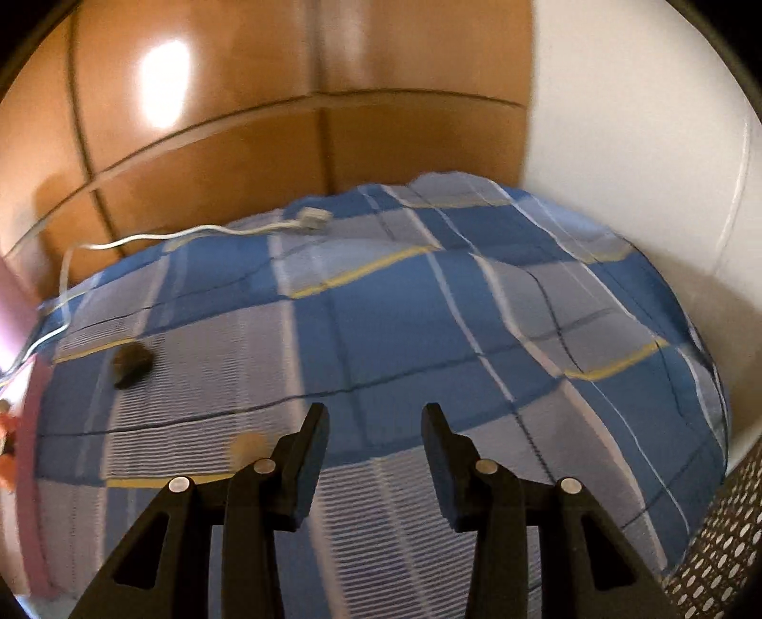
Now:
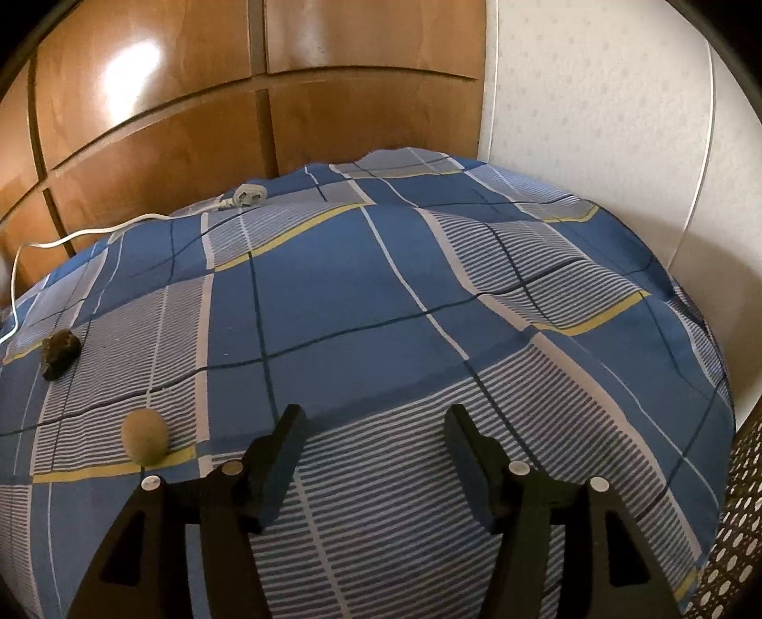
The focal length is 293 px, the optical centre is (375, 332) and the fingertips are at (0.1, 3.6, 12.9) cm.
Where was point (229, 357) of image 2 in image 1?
[317, 386]
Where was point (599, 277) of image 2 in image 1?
[624, 325]
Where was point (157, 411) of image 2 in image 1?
[253, 431]
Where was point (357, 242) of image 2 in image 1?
[424, 284]
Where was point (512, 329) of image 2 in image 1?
[547, 376]
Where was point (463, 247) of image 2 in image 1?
[512, 294]
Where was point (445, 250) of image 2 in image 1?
[497, 297]
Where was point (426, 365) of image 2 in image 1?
[480, 404]
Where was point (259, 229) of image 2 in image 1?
[332, 261]
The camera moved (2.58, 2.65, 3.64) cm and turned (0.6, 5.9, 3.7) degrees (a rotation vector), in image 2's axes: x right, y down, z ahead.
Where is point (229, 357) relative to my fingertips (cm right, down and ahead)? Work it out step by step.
Same point in image 1: (317, 386)
Lens distortion: too large to triangulate
Depth ≈ 14.5 cm
Right of the camera ≈ -7.9 cm
Down from the camera ≈ 1.4 cm
Offset = (right, down, depth) - fingertips = (-7.9, 1.4, 14.5) - (0.1, 3.6, 12.9) = (-8.0, -2.2, 1.6) cm
If I closed now, would that point be between the fingertips? no
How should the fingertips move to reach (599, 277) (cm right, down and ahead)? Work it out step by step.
Same point in image 1: (624, 325)
Lens distortion: too large to triangulate
Depth ≈ 16.3 cm
Right of the camera ≈ 16.2 cm
Down from the camera ≈ -4.0 cm
Offset = (right, down, depth) - fingertips = (16.2, -4.0, 16.3) - (0.1, 3.6, 12.9) = (16.1, -7.6, 3.4) cm
If I closed now, would that point be between the fingertips? no
